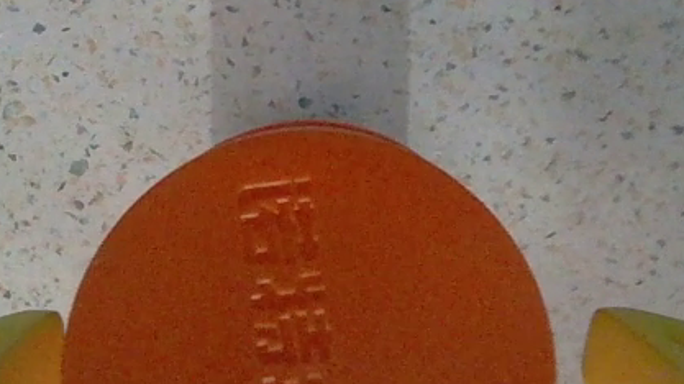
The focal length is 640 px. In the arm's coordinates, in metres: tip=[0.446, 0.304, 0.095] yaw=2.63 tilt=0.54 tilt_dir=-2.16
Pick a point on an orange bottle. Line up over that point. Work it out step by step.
Orange bottle: pixel (307, 314)
Where the gripper would land: (325, 341)
Gap right in the picture ≈ -0.003 m
Gap up in the picture ≈ 0.007 m
Picture right, in the arm's axes = (cos(yaw), sin(yaw)) = (cos(2.63), sin(2.63)) = (-0.872, 0.490)
Picture up, in the arm's axes = (-sin(yaw), cos(yaw)) = (-0.490, -0.872)
Move = gap right * picture right + gap up * picture up = -0.003 * (-0.872, 0.490) + 0.007 * (-0.490, -0.872) = (-0.001, -0.008) m
New position = tip + move = (0.446, 0.304) + (-0.001, -0.008) = (0.445, 0.296) m
Distance to move = sqrt((-0.001)^2 + (-0.008)^2) = 0.008 m
Lined up before moving (within 0.02 m)? 0.008 < 0.02, so yes
